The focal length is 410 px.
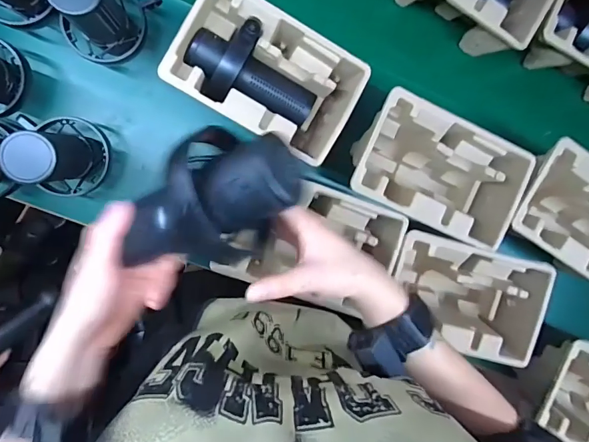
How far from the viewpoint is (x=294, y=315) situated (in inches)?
16.14

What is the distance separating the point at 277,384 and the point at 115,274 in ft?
0.501

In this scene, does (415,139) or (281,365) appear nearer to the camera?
(281,365)

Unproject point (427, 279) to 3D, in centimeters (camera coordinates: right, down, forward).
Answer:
(22.1, 9.4, 70.3)

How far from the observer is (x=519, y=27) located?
1.795ft

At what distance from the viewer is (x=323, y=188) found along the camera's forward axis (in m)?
0.519

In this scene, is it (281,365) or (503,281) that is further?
(503,281)

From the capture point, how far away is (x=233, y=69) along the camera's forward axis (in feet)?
1.533

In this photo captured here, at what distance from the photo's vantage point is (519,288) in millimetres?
597

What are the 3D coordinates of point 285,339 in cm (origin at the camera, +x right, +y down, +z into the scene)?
(-0.9, 10.8, 39.2)

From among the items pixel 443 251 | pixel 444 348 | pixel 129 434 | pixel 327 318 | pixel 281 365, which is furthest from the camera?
pixel 443 251

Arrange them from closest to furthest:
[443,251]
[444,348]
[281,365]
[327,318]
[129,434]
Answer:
1. [129,434]
2. [281,365]
3. [444,348]
4. [327,318]
5. [443,251]

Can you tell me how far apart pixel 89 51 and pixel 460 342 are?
0.616 metres

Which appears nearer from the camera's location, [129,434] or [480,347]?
[129,434]

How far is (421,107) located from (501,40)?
0.168 meters

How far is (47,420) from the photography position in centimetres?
28.4

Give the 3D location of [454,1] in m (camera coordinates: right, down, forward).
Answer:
(0.209, -0.288, 0.511)

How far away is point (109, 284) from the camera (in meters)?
0.324

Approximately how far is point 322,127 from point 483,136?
0.222 m

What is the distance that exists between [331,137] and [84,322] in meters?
0.335

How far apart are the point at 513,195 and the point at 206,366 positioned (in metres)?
0.473

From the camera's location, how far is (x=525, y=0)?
559mm

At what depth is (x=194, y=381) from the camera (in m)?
0.267
